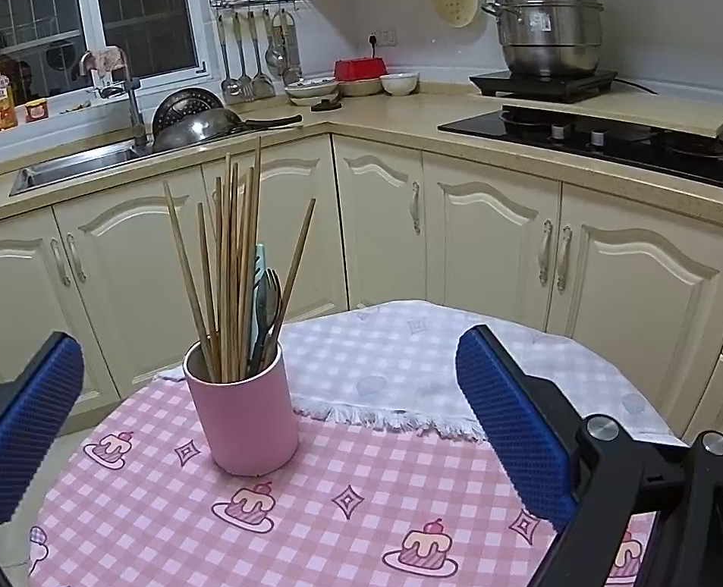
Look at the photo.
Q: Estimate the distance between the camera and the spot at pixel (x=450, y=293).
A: The z-distance from the camera to the spot at pixel (x=450, y=293) is 1.245 m.
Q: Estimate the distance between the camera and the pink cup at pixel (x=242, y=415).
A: The z-distance from the camera to the pink cup at pixel (x=242, y=415) is 0.352 m.
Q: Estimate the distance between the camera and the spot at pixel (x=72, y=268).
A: The z-distance from the camera to the spot at pixel (x=72, y=268) is 1.088 m.
